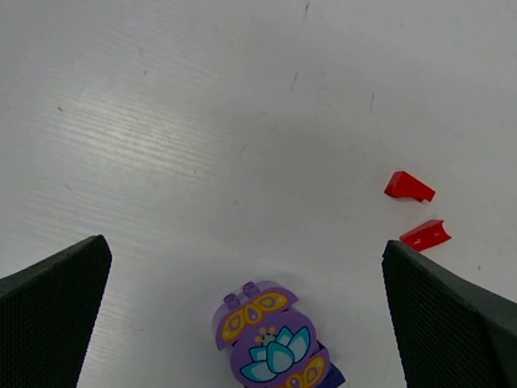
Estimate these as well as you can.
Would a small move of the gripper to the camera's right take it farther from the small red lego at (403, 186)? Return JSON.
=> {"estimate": "no"}
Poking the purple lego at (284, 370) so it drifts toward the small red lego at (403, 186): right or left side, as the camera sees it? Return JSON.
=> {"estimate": "left"}
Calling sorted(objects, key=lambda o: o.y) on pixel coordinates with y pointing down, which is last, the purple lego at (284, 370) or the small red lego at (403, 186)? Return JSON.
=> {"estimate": "the purple lego"}
